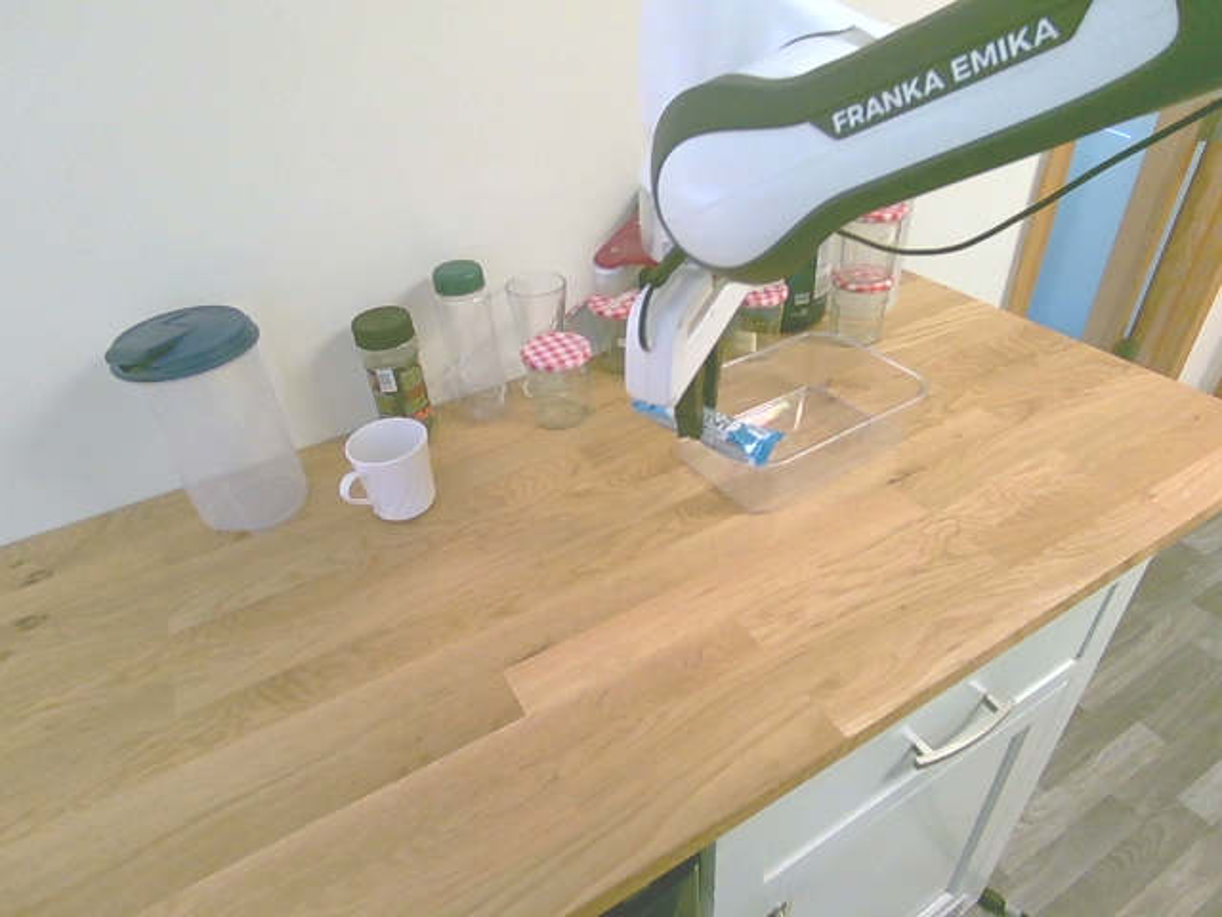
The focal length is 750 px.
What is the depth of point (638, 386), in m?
0.514
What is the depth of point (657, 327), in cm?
48.2
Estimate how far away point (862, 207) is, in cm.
32.6
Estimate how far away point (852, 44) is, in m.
0.379
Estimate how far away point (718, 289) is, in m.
0.549
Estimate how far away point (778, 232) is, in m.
0.347
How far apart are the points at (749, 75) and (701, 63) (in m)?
0.082
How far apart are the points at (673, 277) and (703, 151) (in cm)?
14.9
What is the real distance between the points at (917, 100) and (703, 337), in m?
0.260
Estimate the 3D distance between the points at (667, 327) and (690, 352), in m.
0.046
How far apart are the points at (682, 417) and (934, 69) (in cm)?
37.0
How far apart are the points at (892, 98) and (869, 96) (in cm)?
0.9
